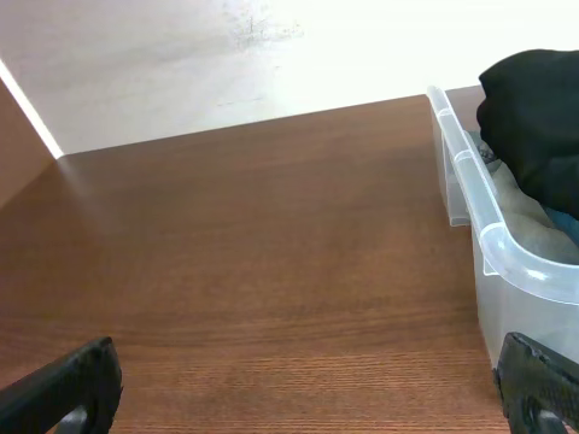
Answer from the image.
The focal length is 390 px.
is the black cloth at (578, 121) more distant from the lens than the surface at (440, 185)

no

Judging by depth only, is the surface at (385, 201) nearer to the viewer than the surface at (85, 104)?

yes

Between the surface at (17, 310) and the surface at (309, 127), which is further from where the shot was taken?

the surface at (309, 127)

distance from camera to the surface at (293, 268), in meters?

approx. 0.353m

